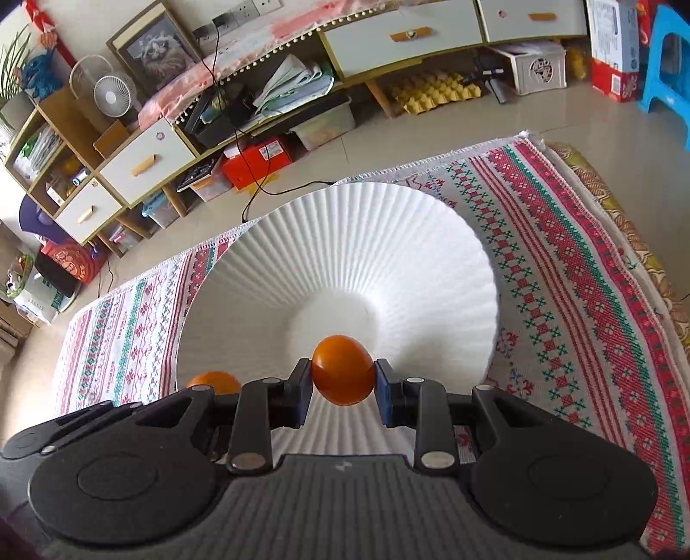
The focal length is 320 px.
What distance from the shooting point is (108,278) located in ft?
4.002

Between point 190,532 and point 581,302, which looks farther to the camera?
point 581,302

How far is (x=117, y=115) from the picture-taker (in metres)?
0.831

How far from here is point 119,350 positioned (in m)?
0.313

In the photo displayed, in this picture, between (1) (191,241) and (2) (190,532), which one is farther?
(1) (191,241)

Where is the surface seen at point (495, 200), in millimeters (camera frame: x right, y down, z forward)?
(117, -70, 218)

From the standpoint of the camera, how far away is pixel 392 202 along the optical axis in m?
0.212

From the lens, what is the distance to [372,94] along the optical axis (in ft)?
3.240

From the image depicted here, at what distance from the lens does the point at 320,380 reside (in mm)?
133

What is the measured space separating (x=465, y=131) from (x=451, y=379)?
905mm

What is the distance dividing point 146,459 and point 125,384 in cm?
30.6

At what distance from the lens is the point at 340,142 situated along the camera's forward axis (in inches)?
39.58

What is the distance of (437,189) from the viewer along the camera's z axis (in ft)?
0.816

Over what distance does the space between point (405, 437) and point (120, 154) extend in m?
1.215

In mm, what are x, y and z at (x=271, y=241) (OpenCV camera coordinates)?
(-56, -40, 247)

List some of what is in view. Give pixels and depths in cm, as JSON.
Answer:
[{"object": "bowl", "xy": [345, 241], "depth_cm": 23.0}]

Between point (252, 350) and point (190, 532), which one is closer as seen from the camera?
point (190, 532)

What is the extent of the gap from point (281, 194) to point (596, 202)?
895 millimetres
